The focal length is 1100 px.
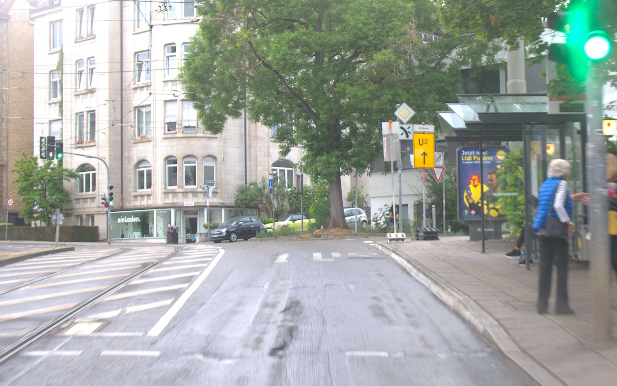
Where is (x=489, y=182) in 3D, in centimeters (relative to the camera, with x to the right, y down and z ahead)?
(438, -16, 2626)

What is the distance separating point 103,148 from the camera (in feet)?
221

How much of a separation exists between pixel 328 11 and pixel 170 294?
36025mm

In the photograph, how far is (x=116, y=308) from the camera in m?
13.6

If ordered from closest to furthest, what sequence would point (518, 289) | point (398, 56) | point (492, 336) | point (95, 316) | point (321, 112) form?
point (492, 336), point (95, 316), point (518, 289), point (398, 56), point (321, 112)

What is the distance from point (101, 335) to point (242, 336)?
145 centimetres

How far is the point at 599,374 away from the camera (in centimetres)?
867

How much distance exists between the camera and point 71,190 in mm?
76234

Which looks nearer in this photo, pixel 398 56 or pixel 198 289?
pixel 198 289

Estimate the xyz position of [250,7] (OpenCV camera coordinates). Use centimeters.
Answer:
(-241, -782, 4774)

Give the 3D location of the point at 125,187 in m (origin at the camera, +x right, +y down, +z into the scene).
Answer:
(-12.38, -0.11, 75.26)

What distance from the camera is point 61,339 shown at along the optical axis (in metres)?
11.1

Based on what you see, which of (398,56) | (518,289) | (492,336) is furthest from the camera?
(398,56)

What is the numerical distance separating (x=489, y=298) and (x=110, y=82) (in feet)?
214

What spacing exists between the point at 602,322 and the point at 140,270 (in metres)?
10.5

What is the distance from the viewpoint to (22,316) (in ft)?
42.8

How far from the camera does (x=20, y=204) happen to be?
7523cm

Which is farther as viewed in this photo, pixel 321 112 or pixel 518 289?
pixel 321 112

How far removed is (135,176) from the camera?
75.7 m

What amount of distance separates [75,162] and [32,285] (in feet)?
199

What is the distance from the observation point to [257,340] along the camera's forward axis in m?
11.1

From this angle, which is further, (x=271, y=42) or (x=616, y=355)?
(x=271, y=42)

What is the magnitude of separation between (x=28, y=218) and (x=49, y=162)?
4.51 m
